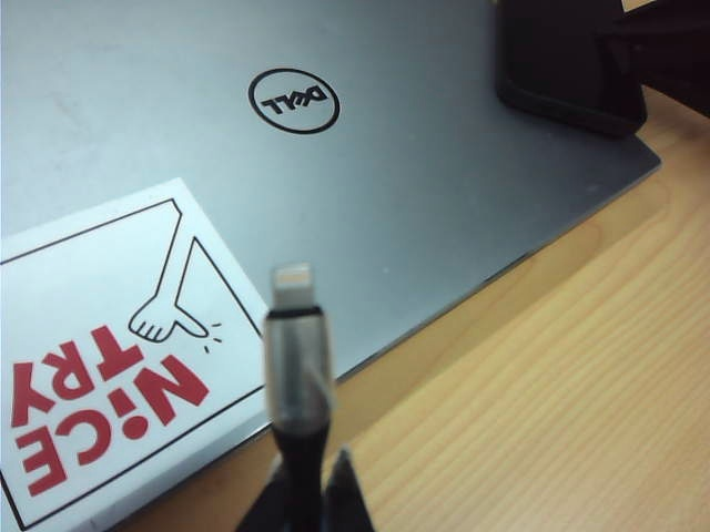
does the phone at (566, 68) sit further than 20 cm away from the lens

yep

i need the depth for the sticker at (101, 366)
(in cm) Number only.

14.9

Can you tell me which is farther away, the plug at (294, 344) or the spot at pixel (480, 415)?

spot at pixel (480, 415)

